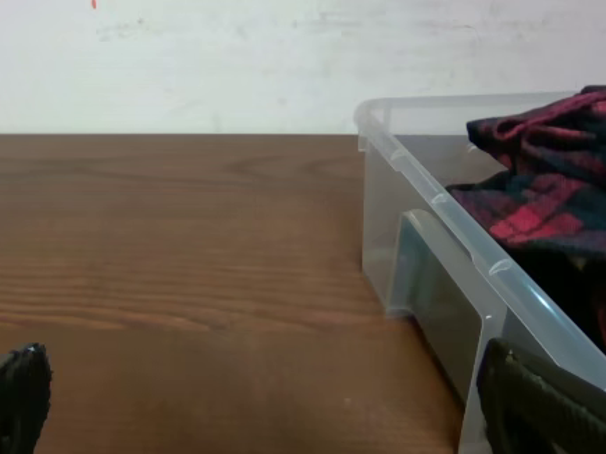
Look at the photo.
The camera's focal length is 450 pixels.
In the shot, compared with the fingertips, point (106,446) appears lower.
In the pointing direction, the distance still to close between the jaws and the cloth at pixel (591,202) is 13.9cm.
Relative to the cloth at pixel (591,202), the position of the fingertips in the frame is lower.
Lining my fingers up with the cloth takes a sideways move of 17.5cm to the right.
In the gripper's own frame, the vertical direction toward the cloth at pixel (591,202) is down.
